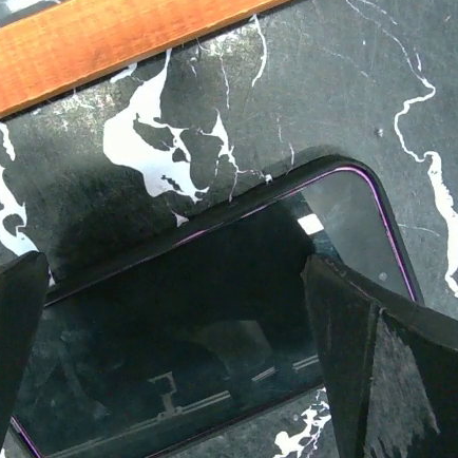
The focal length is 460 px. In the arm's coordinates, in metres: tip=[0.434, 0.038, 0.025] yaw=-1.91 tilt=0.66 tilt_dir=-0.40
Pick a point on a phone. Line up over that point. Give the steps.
Phone: at (173, 347)
Spot straight below the gripper: (173, 257)
Error right in the image ~ -0.001 m
Error up in the image ~ -0.034 m
Image right, in the arm's axes = (cos(yaw), sin(yaw)) = (cos(-1.91), sin(-1.91)) = (-0.333, -0.943)
Image up, in the arm's axes = (-sin(yaw), cos(yaw)) = (0.943, -0.333)
Move = error right * image right + error up * image up = -0.001 * (-0.333, -0.943) + (-0.034) * (0.943, -0.333) = (-0.032, 0.012) m
Goal = tip + move = (0.434, 0.038) + (-0.032, 0.012) = (0.402, 0.050) m
Distance to move = sqrt((-0.032)**2 + 0.012**2) = 0.034 m
Lined up before moving (within 0.02 m)? 0.034 >= 0.02, so no
